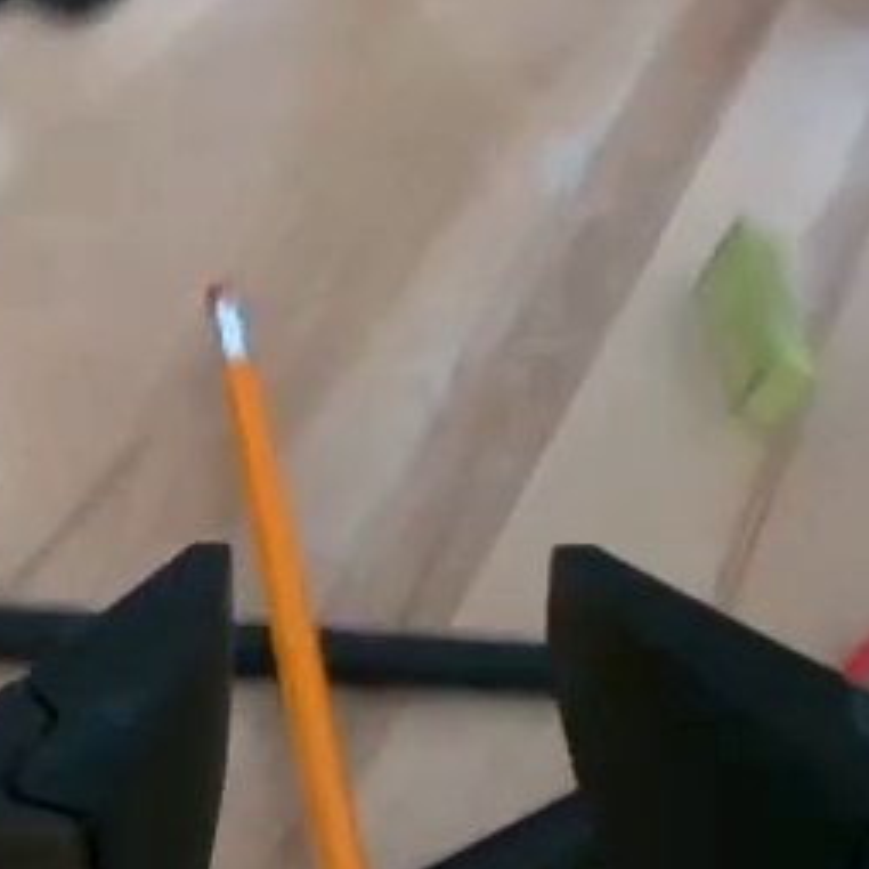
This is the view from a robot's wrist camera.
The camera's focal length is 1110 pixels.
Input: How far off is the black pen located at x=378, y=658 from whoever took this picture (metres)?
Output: 0.196 metres.
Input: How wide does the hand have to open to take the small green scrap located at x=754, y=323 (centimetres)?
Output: 2.4 centimetres.
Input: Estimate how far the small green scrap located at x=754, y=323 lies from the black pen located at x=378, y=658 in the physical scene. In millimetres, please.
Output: 120 millimetres.
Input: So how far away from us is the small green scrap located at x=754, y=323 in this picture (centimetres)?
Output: 24.7 centimetres.
